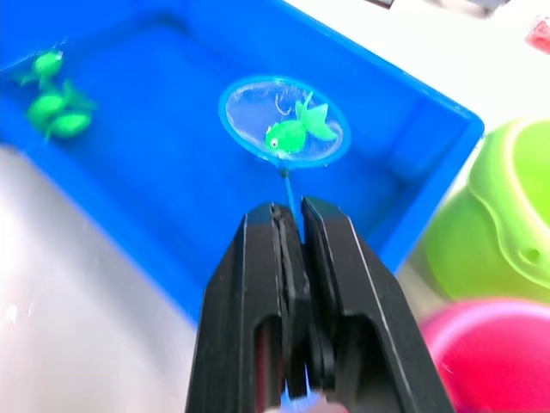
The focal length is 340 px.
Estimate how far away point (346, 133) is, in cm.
20.1
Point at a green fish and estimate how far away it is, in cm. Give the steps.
Location: (67, 125)
Endpoints: (67, 114), (68, 140)
Size in pixels = √((68 - 67)² + (140 - 114)²) = 26 px
Real size ≈ 1.6 cm
Distance from the camera = focal length · real size / size in pixels = 340 · 1.6 / 26 = 20.9 cm
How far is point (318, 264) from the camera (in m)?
0.067
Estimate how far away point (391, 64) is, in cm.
21.7
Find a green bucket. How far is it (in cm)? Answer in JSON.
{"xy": [487, 238], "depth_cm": 16.9}
